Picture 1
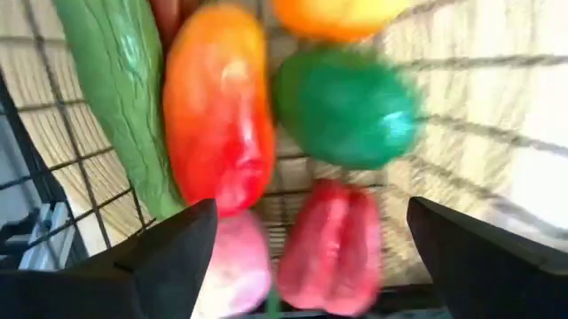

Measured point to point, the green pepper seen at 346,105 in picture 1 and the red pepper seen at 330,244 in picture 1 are ninety-three millimetres apart.
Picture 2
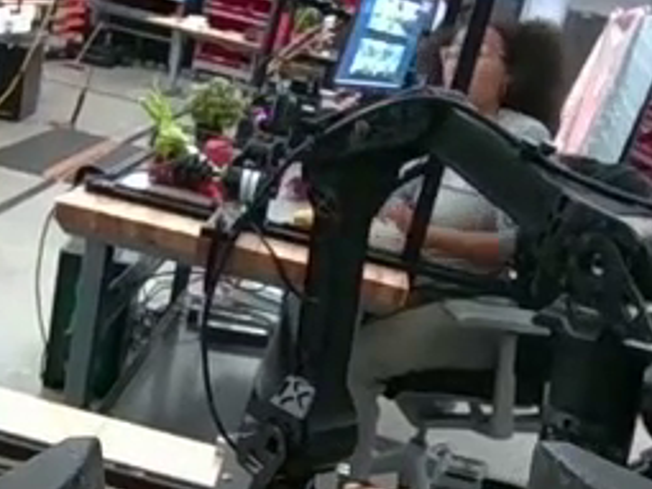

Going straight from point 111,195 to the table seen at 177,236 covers two hundred forty-two millimetres.
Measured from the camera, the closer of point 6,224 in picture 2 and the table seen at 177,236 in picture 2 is the table seen at 177,236 in picture 2.
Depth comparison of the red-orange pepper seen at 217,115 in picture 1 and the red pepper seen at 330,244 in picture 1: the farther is the red pepper.
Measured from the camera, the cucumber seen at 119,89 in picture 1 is one hundred fifty-three millimetres away.
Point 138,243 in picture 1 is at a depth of sixty-eight millimetres.
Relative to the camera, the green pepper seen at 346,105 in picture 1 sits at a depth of one hundred forty-five millimetres.
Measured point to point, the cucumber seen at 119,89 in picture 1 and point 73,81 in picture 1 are eighty-three millimetres apart.
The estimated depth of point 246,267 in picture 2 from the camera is one thousand seven hundred forty-two millimetres.
